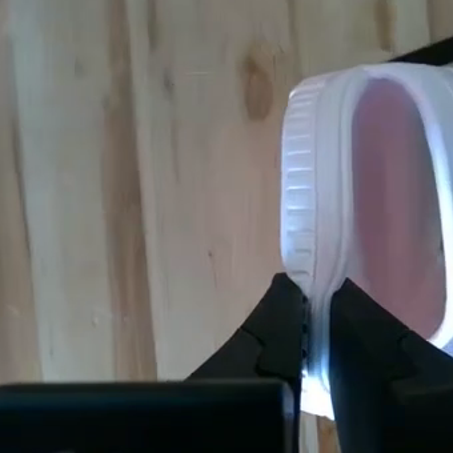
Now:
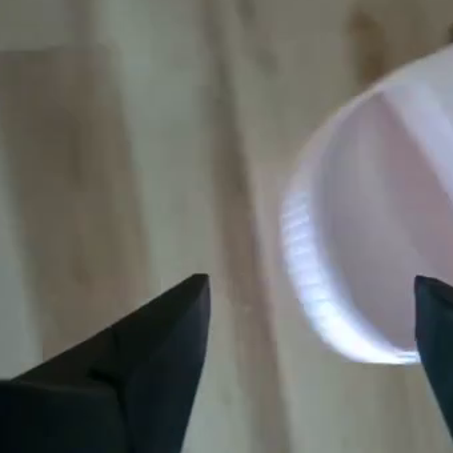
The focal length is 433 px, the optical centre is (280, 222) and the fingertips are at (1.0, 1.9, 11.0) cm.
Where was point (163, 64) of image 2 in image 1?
[61, 68]
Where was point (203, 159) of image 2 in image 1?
[93, 168]
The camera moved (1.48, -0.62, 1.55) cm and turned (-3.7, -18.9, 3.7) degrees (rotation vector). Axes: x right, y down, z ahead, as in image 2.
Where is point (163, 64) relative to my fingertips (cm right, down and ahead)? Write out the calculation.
Match in image 1: (61, 68)
Lens distortion: small
With the camera's turn undone = (61, 68) rotated by (3.7, 18.9, -3.7) degrees = (208, 63)
Shift in x = 208 - 163 = 45 px
Pixels from centre = 208 - 280 = -72 px
Depth = (focal length × move right - pixels from centre × move ahead) / shift = (433 × 1.48 - (-72) × 1.55) / 45 = (640.84 - (-111.6)) / 45 = 752.44 / 45 = 16.7 cm
Right of the camera = (x - centre x) × depth / focal length = (163 - 280) × 16.7 / 433 = -4.5 cm
Down from the camera = (y - centre y) × depth / focal length = (64 - 222) × 16.7 / 433 = -6.1 cm
From the fingertips = (right, down, depth) - fingertips = (-4.5, -6.1, 16.7) - (1.0, 1.9, 11.0) = (-5.5, -8.0, 5.7) cm
Between the fingers? no
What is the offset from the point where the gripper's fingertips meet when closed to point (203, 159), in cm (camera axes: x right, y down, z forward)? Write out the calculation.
Match in image 1: (93, 168)
Lens distortion: small
With the camera's turn undone = (93, 168) rotated by (3.7, 18.9, -3.7) degrees = (242, 152)
Shift in x = 242 - 203 = 39 px
Pixels from centre = 242 - 280 = -38 px
Depth = (focal length × move right - pixels from centre × move ahead) / shift = (433 × 1.48 - (-38) × 1.55) / 39 = (640.84 - (-58.9)) / 39 = 699.74 / 39 = 17.9 cm
Right of the camera = (x - centre x) × depth / focal length = (203 - 280) × 17.9 / 433 = -3.2 cm
Down from the camera = (y - centre y) × depth / focal length = (159 - 222) × 17.9 / 433 = -2.6 cm
From the fingertips = (right, down, depth) - fingertips = (-3.2, -2.6, 17.9) - (1.0, 1.9, 11.0) = (-4.2, -4.5, 6.9) cm
Between the fingers? no
